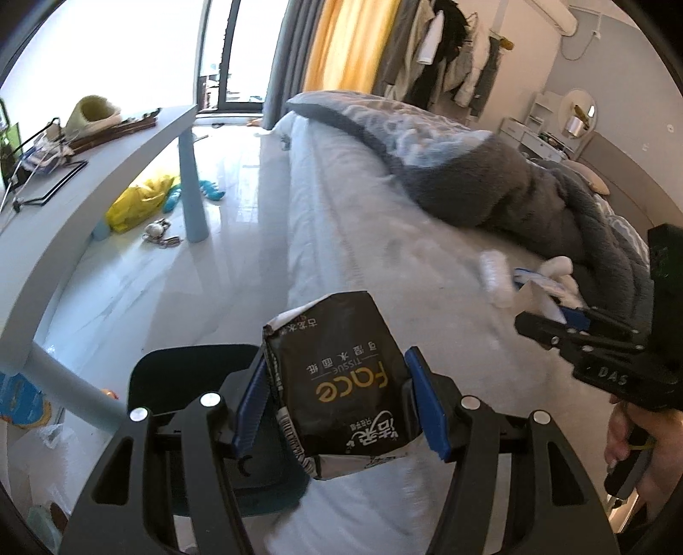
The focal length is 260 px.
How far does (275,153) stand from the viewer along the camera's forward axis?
53.35 inches

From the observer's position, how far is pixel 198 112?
1587 mm

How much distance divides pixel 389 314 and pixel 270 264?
64.9 centimetres

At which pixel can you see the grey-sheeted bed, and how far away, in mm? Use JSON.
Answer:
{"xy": [363, 222], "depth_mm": 286}

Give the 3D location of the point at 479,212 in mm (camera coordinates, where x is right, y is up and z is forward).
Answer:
(182, 92, 299)

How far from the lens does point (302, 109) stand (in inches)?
24.01

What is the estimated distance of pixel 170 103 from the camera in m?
1.15

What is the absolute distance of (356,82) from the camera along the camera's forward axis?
1.41 metres

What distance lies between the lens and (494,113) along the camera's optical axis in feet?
5.50

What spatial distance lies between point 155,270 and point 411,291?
0.79 metres

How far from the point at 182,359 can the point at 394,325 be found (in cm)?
26.8

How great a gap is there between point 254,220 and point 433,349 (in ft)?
2.90

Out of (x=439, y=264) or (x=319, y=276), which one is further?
(x=319, y=276)

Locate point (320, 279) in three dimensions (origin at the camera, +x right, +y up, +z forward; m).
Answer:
(-0.022, 0.004, 0.298)

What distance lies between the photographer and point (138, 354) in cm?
50.5

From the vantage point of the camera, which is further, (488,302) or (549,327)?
(488,302)

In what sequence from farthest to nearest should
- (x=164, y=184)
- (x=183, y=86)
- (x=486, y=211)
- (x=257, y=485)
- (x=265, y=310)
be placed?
(x=183, y=86) > (x=164, y=184) > (x=265, y=310) > (x=257, y=485) > (x=486, y=211)

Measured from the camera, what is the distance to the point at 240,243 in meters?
0.83
